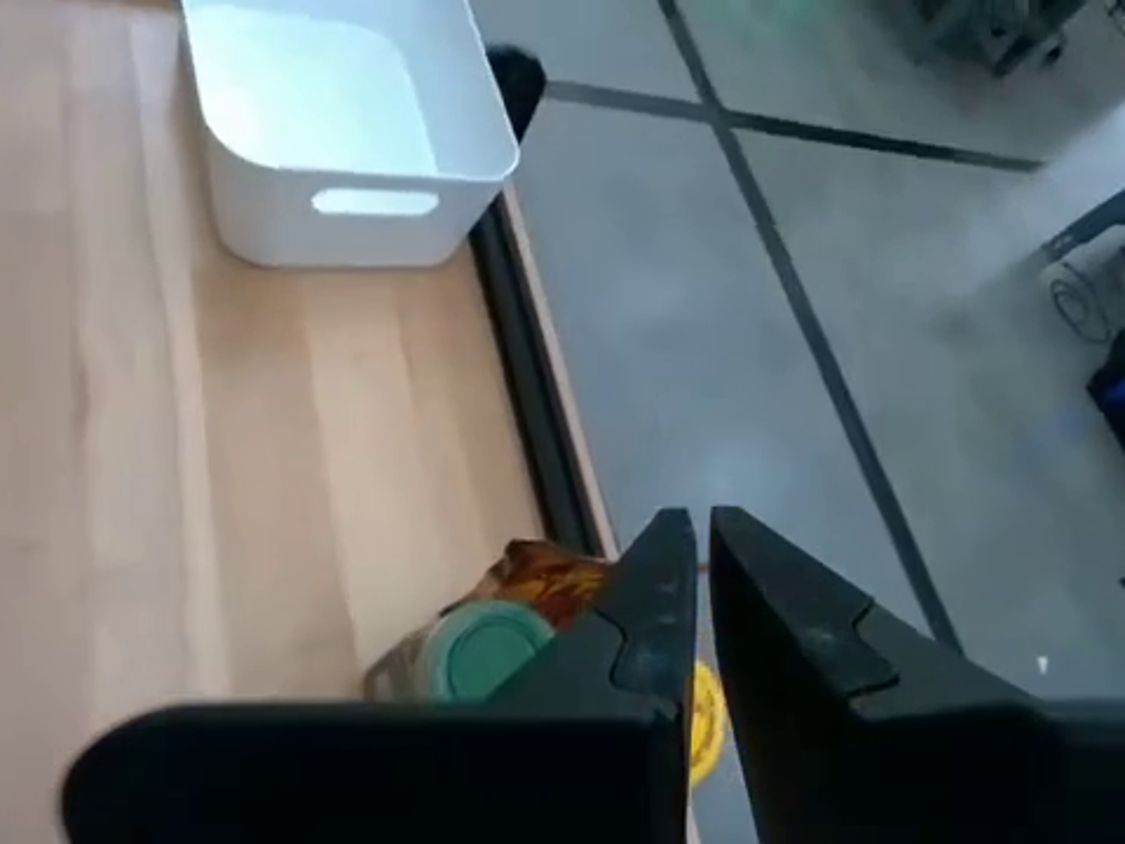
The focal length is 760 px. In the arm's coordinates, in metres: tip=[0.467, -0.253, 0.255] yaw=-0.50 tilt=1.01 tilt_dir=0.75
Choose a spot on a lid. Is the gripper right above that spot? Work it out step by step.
Lid: at (488, 636)
Going straight down, the gripper lands at: (351, 771)
Gap right in the picture ~ 0.018 m
Gap up in the picture ~ 0.028 m
Picture right, in the arm's axes = (cos(yaw), sin(yaw)) = (cos(-0.50), sin(-0.50)) = (0.878, -0.479)
Picture up, in the arm's axes = (-sin(yaw), cos(yaw)) = (0.479, 0.878)
Move = gap right * picture right + gap up * picture up = 0.018 * (0.878, -0.479) + 0.028 * (0.479, 0.878) = (0.029, 0.016) m
Goal = tip + move = (0.467, -0.253) + (0.029, 0.016) = (0.496, -0.237) m
Distance to move = sqrt(0.029**2 + 0.016**2) = 0.033 m
Lined up (within 0.02 m)? 0.033 >= 0.02, so no
